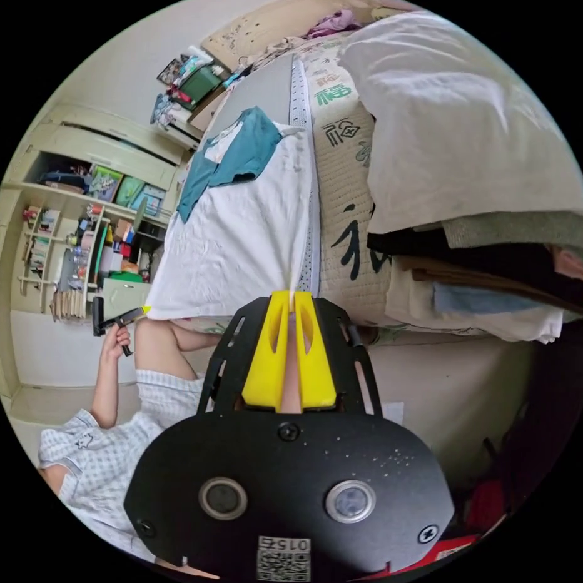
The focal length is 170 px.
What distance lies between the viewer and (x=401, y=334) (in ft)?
2.20

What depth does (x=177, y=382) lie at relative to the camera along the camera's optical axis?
0.44 meters

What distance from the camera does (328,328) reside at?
0.09 m

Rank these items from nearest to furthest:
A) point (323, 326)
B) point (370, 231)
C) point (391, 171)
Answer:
point (323, 326)
point (391, 171)
point (370, 231)

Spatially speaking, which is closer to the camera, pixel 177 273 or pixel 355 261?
pixel 355 261

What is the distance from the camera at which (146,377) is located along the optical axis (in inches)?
15.87

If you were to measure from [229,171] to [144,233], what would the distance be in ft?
7.10

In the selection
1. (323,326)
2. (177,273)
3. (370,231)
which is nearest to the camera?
(323,326)

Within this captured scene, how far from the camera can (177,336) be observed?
56.8cm

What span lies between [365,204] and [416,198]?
5.02 inches

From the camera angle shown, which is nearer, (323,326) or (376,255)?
(323,326)

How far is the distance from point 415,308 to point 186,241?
0.56 metres

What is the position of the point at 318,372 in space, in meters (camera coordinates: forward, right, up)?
(0.067, 0.011, -0.033)

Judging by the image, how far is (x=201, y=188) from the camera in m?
0.46

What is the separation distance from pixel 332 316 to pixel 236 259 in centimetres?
27.9

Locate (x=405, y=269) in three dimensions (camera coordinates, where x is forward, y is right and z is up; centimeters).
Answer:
(19.1, 14.2, 2.9)

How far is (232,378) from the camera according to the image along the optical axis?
0.208 ft

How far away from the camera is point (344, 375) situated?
0.214 ft

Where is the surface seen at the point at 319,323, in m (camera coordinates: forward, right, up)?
(0.091, 0.015, -0.016)

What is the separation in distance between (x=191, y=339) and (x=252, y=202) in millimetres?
569

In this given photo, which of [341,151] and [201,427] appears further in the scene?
[341,151]

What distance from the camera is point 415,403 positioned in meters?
0.58

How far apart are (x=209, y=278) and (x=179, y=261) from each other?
0.19 meters
